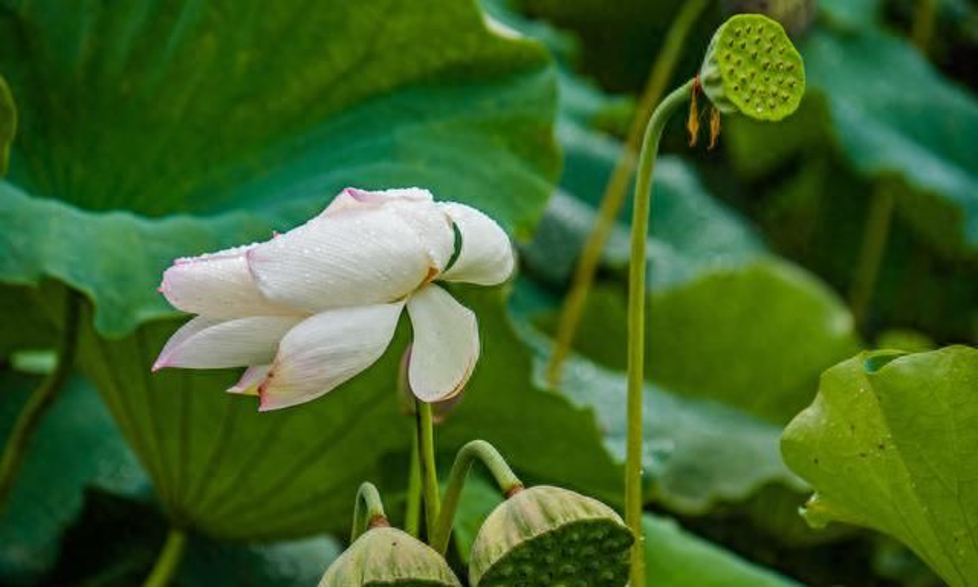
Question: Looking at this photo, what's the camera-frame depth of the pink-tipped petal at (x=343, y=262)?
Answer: 4.5 feet

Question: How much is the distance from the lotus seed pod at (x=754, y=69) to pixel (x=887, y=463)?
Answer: 1.2 feet

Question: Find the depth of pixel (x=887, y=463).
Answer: 5.3 feet

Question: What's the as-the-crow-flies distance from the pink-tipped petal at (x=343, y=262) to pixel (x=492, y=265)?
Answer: 0.4 feet

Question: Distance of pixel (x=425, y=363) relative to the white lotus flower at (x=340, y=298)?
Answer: 0.2 feet

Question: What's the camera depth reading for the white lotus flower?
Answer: 4.5 feet

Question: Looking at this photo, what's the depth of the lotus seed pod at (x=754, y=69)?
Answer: 4.6 feet

